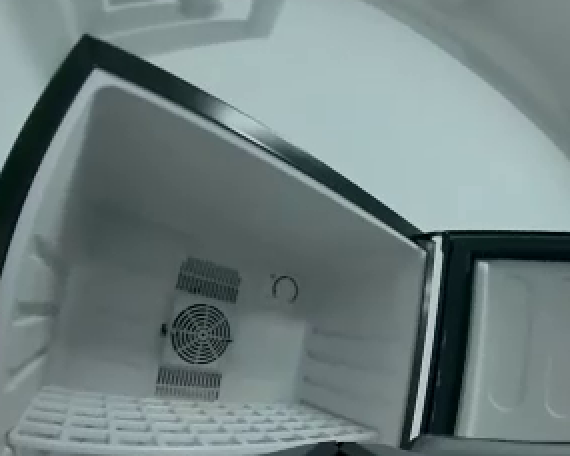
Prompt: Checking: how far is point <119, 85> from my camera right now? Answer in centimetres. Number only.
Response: 19.8

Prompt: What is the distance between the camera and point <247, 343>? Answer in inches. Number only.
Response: 17.1

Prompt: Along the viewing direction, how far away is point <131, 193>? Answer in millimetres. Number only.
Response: 345

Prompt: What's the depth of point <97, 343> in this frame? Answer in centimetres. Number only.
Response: 33.2

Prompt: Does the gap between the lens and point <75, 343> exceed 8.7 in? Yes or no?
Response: yes

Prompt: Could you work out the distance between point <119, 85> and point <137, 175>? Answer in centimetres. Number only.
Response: 11.9

